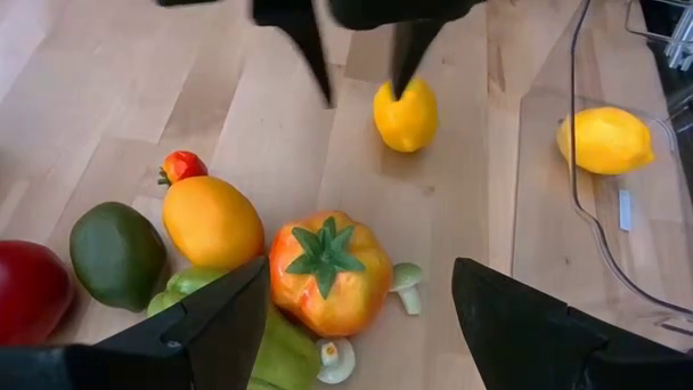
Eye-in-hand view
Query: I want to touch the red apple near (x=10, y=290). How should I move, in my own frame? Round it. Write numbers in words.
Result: Left nineteen centimetres, down six centimetres, forward eight centimetres.
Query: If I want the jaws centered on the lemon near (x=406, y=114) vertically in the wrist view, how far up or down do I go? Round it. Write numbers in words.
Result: Up three centimetres.
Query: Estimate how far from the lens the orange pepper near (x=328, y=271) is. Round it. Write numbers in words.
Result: Twenty-one centimetres.
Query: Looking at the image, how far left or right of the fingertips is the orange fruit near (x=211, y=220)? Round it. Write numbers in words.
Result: Left nine centimetres.
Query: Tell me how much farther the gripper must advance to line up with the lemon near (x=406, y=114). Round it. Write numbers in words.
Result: Twenty centimetres.
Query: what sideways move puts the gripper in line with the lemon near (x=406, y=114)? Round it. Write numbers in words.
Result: Right five centimetres.
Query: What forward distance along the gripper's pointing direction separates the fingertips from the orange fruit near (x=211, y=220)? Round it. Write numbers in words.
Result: Twelve centimetres.
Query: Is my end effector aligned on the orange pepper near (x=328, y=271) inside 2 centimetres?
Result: No.
